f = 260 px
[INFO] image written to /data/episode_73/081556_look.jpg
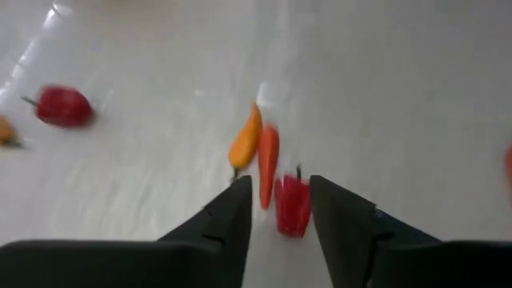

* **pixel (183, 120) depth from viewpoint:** 20.3 cm
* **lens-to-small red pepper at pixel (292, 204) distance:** 15.8 cm
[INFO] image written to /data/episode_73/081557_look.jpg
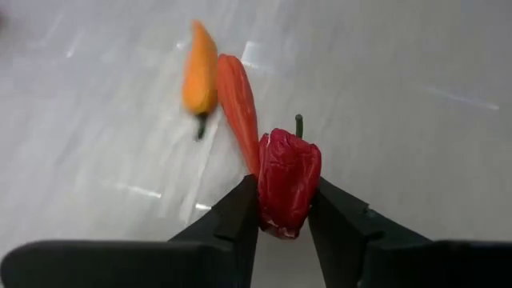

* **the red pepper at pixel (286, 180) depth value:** 9.0 cm
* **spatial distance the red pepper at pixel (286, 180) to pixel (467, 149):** 11.4 cm
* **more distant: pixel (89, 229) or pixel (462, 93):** pixel (462, 93)
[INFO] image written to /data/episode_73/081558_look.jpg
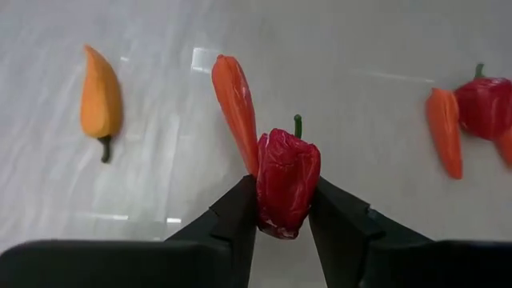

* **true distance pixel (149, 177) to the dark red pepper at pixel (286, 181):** 8.3 cm
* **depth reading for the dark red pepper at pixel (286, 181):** 8.5 cm
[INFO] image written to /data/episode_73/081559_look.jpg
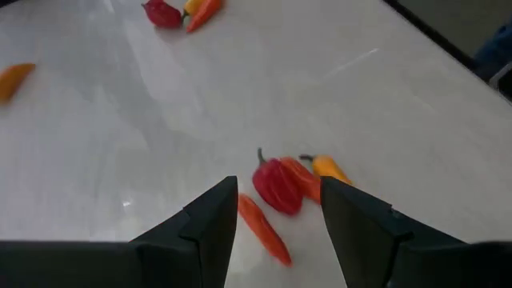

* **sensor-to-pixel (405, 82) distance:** 21.2 cm
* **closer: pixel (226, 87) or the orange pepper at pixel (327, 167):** the orange pepper at pixel (327, 167)
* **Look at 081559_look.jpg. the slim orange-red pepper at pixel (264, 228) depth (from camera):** 16.7 cm
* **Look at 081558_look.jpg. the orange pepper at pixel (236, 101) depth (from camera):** 10.3 cm
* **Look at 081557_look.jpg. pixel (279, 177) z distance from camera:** 9.0 cm
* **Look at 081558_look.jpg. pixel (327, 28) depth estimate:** 17.3 cm
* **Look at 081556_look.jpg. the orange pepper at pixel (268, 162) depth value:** 17.8 cm
